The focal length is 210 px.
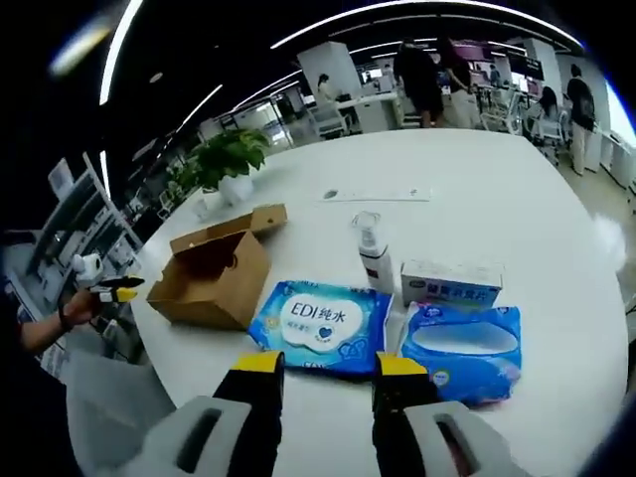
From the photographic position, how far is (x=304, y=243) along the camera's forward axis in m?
0.422

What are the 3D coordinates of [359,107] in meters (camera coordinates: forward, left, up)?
(2.458, -0.456, 2.127)

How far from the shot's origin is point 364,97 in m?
2.525

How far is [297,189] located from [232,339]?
0.491 meters

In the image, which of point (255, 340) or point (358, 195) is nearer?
point (255, 340)

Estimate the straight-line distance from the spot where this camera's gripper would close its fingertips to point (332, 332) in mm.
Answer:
106

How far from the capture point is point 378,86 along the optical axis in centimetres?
369.4

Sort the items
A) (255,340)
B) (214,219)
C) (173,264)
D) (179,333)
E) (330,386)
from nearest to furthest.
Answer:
(330,386) → (255,340) → (179,333) → (173,264) → (214,219)

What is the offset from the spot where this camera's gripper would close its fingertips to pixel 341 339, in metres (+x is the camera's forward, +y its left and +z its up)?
(0.091, -0.004, -0.037)

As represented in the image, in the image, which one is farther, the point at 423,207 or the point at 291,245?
the point at 291,245

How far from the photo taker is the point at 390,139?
2.440 feet

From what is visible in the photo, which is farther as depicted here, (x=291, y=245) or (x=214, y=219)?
(x=214, y=219)

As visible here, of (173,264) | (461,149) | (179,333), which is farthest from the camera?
(461,149)

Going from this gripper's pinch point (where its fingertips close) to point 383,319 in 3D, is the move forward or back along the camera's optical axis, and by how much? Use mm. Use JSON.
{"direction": "forward", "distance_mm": 87}

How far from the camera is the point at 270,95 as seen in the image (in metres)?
4.272

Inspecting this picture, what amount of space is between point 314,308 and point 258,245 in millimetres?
179

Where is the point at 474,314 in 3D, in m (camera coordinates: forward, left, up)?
(0.159, -0.140, -0.056)

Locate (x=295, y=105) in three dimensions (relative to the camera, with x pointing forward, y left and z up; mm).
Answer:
(4492, 844, 3966)

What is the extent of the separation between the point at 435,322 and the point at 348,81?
5.658 meters

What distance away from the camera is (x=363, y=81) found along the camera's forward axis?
3.770 m

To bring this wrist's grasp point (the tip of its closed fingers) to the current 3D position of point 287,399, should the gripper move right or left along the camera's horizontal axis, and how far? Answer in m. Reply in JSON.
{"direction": "left", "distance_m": 0.061}

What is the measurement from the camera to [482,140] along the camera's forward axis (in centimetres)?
53.1

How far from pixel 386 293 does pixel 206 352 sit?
0.323 m

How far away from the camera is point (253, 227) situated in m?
0.360

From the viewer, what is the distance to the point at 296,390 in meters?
0.221

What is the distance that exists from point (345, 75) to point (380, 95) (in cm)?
243.9

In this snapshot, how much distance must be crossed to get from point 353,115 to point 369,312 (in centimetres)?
342.3
